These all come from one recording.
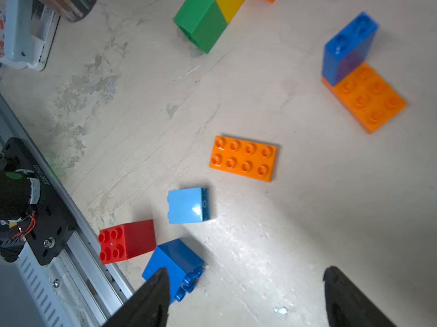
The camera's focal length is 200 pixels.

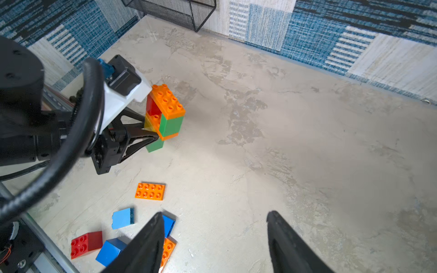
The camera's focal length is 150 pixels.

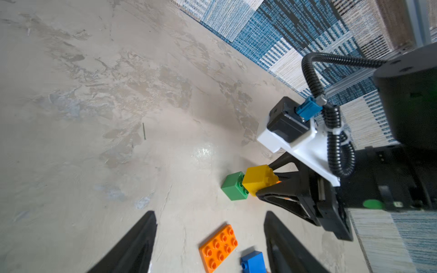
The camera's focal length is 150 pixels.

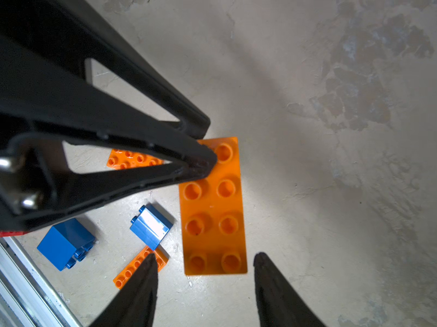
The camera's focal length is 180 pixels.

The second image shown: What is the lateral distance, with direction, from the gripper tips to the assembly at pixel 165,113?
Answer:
8.0 cm left
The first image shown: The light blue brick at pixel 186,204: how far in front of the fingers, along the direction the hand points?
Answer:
9.8 cm
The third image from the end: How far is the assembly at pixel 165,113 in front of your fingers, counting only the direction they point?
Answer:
16.5 cm
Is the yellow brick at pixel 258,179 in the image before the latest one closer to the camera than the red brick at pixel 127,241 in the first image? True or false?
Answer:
false
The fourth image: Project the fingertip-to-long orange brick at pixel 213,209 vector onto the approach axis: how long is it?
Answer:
1.9 cm
